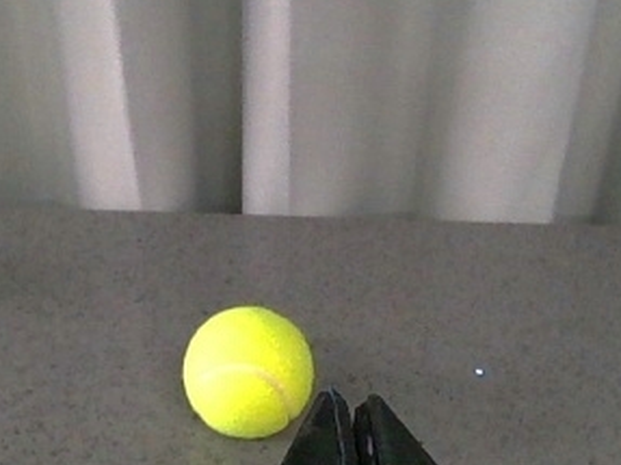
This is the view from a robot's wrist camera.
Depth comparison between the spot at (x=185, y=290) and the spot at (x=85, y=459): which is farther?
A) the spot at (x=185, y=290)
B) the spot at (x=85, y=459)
A)

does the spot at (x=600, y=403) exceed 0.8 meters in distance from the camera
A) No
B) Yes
A)

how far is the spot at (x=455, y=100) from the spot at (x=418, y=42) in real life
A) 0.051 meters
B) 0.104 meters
A)

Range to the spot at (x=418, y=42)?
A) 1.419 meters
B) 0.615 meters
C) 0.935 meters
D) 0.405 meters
B)

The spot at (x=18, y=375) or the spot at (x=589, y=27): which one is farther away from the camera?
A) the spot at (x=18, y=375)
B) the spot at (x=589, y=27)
B)

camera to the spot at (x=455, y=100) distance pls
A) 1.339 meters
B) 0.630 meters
B)

